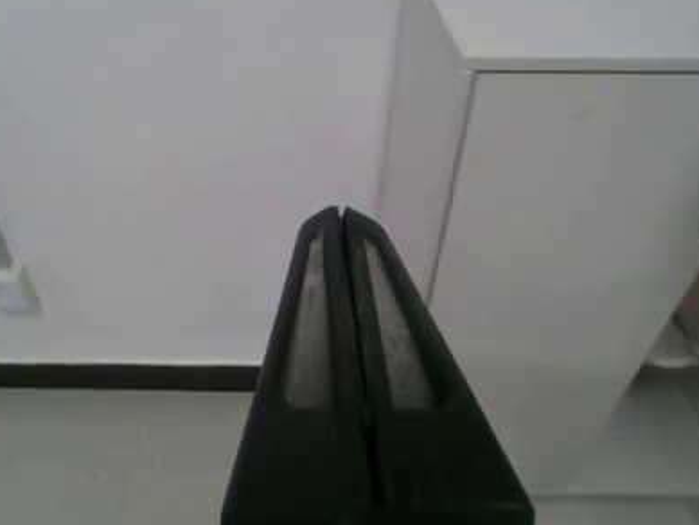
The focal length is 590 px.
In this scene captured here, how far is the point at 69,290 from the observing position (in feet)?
2.756

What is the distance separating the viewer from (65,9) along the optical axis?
0.578 m

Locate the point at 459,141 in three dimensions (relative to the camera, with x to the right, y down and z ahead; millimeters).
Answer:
(73, -83, 407)

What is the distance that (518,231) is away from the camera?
1.540 ft

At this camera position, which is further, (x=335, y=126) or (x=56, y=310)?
(x=56, y=310)

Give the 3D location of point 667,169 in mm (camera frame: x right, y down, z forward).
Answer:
(228, -67, 444)

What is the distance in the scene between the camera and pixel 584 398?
2.132 feet

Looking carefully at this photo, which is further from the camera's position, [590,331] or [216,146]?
[216,146]

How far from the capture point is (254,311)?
895 millimetres

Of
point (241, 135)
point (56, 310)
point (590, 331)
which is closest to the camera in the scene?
point (590, 331)

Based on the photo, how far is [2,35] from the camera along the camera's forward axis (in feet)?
1.932

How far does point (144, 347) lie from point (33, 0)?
548mm

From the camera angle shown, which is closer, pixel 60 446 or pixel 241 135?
pixel 241 135

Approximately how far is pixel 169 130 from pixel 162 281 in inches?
9.97

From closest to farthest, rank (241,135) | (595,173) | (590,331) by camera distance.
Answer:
(595,173)
(590,331)
(241,135)

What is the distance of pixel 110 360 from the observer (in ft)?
3.120

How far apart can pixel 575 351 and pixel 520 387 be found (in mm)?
69

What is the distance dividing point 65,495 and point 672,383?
0.940 metres

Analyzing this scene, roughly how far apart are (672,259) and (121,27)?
568mm

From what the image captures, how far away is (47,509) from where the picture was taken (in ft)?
2.806

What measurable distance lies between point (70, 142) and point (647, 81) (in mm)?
599

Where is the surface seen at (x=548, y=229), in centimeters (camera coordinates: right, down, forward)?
(15.3, -2.6, 47.2)

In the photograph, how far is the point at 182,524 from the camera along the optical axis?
85.7cm
